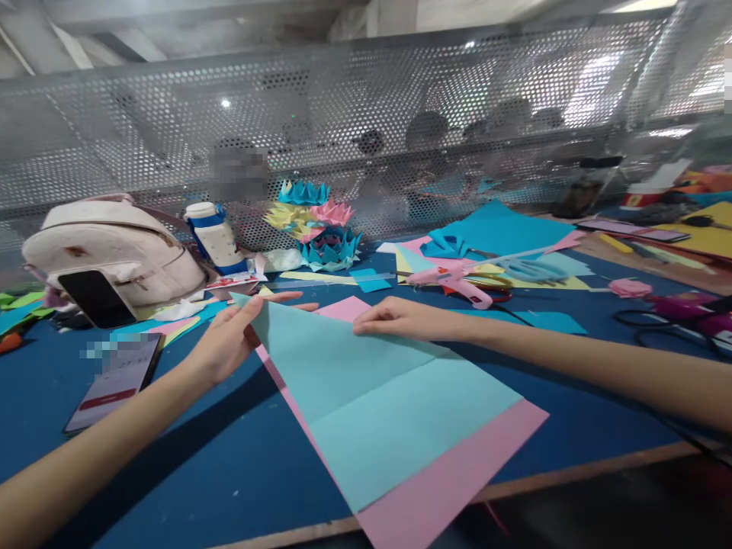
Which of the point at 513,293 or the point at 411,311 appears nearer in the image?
the point at 411,311

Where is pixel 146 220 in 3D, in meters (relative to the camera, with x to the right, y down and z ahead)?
(-0.400, -0.131, 0.356)

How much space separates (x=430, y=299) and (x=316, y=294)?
0.685ft

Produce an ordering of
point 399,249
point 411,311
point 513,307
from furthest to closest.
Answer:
1. point 399,249
2. point 513,307
3. point 411,311

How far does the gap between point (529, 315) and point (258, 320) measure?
15.48 inches

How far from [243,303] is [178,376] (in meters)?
0.104

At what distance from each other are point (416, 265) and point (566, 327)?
0.845 ft

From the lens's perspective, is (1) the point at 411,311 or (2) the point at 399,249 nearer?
(1) the point at 411,311

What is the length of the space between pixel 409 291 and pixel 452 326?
7.84 inches

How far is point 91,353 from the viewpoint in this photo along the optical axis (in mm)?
324

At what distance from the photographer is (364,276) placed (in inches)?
20.40

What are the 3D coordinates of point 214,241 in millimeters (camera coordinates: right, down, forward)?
(-324, -95, 450)

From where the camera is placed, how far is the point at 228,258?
1.592 feet

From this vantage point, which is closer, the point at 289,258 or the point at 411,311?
the point at 411,311

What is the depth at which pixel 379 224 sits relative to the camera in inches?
29.87

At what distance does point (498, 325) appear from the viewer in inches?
10.62

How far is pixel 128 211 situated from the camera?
0.336 meters

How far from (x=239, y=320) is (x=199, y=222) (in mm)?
354

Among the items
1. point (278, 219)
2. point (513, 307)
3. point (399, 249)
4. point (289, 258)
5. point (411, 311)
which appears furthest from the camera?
point (399, 249)

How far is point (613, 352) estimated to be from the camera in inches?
9.87

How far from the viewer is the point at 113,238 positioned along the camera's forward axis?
1.038 feet

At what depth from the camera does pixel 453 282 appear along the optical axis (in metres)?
0.417

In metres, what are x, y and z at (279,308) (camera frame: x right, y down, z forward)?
(-0.101, 0.053, 0.263)
